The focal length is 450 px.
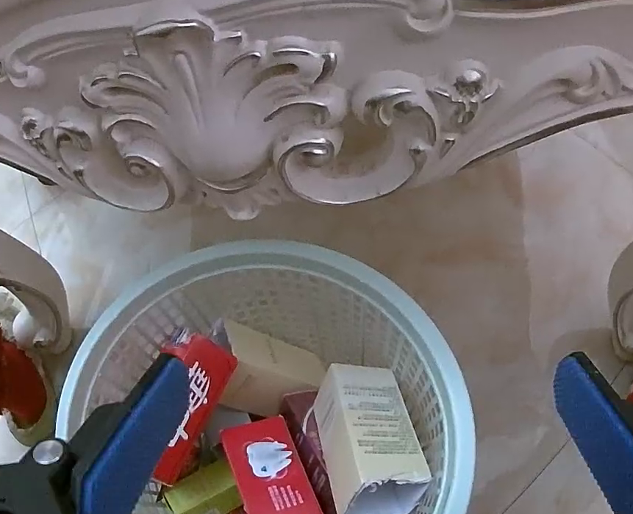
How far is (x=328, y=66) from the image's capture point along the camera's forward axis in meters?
0.168

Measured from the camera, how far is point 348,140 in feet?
0.665

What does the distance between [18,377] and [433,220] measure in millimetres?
554

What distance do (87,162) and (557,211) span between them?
54.3 cm

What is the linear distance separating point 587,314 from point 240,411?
1.302ft

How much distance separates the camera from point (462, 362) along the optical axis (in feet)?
1.495

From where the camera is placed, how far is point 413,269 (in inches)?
20.55

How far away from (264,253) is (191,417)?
0.116 metres

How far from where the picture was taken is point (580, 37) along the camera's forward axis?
15.1 cm

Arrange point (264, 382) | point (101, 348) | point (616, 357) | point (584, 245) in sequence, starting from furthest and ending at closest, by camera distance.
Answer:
point (584, 245) > point (616, 357) > point (264, 382) > point (101, 348)

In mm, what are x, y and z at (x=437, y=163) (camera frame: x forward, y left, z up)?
(213, -60, 46)

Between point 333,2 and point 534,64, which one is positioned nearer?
point 333,2

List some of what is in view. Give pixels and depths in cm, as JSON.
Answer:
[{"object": "floor", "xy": [551, 261], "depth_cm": 49.8}, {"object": "basket", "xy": [456, 407], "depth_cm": 21.4}, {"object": "small yellow-green box", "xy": [201, 494], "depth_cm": 28.2}, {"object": "cream carton", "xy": [369, 437], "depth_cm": 24.3}]

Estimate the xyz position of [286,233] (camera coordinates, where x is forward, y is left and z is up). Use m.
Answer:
(0.576, 0.039, 0.030)

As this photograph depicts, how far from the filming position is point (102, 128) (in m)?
0.205

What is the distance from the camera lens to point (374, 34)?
0.514ft

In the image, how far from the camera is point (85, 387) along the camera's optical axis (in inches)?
10.13
